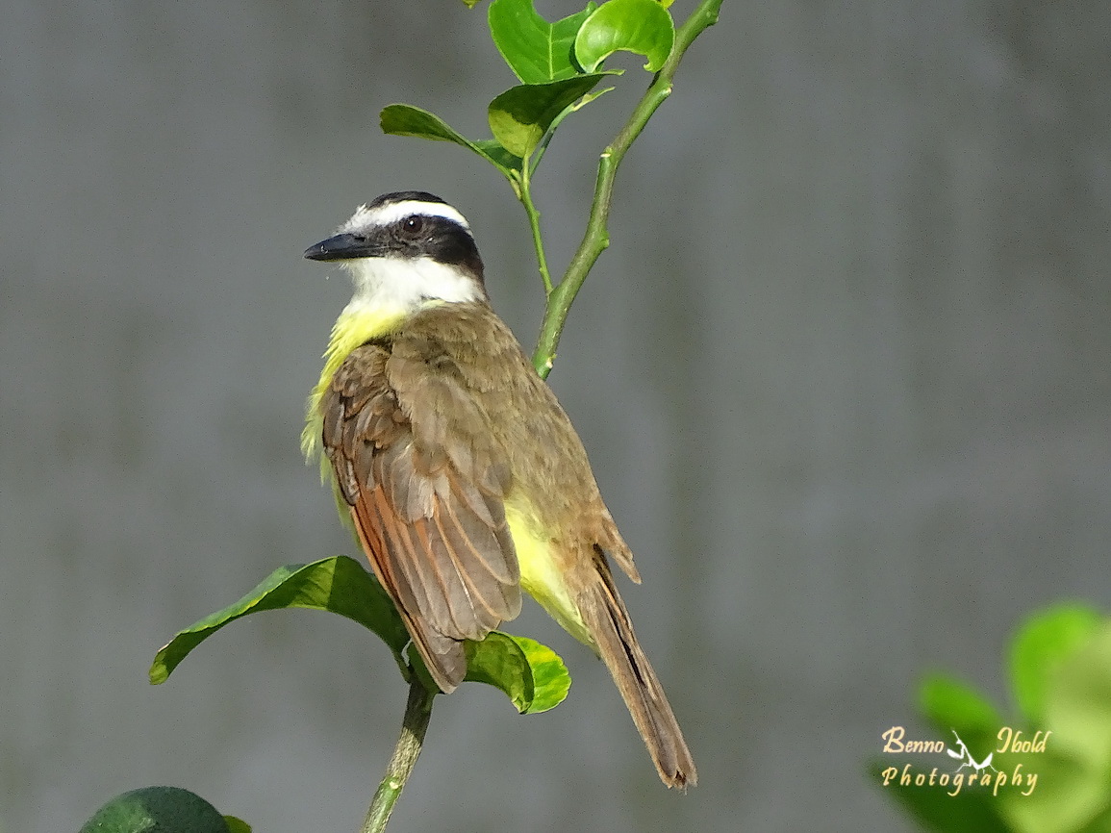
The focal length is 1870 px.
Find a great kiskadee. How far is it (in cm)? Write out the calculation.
Position in the image: (467, 462)
Endpoints: (346, 222), (667, 782)
Apparent span = sqrt((667 - 346)^2 + (782 - 222)^2) = 645 px
Physical span: about 20.0 cm
Distance = focal length * physical span / apparent span = 1870 * 20.0 / 645 = 58.0 cm
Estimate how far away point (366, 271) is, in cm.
68.4
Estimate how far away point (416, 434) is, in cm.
56.1
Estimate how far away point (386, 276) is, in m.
0.683
